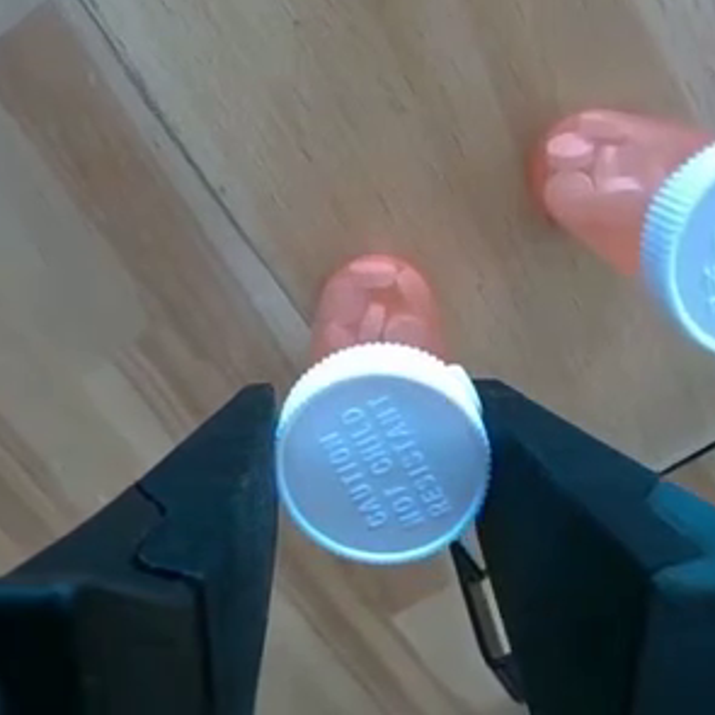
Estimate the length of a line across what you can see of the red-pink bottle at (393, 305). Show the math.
Actual span ≈ 2.3 cm
Opposite edges: (317, 307), (436, 304)
Span in pixels = √((436 - 317)² + (307 - 304)²) = 119 px
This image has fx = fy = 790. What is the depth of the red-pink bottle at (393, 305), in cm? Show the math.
Depth = focal length · actual span / span in pixels = 790 · 2.3 / 119 = 15.3 cm
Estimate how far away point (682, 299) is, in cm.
8.8
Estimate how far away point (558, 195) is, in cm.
13.6
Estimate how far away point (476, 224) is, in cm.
14.9
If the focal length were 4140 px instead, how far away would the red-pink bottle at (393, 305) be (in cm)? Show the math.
Depth = focal length · actual span / span in pixels = 4140 · 2.3 / 119 = 80.0 cm
